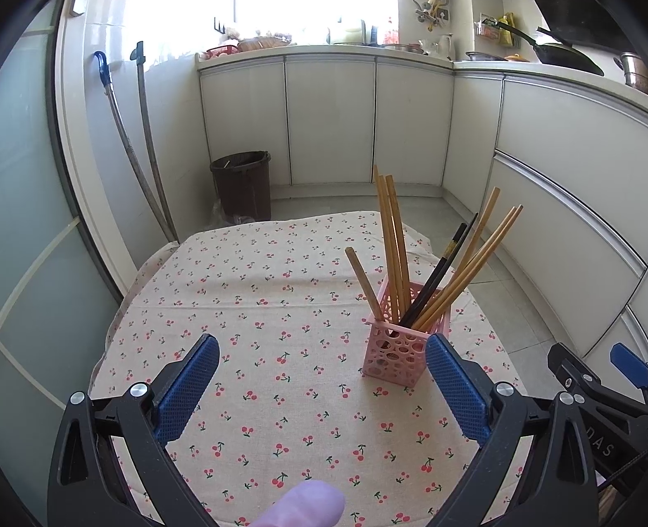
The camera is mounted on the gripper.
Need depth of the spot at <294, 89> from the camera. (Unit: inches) 36.6 inches
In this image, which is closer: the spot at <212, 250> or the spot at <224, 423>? the spot at <224, 423>
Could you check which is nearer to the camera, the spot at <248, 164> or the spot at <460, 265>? the spot at <460, 265>
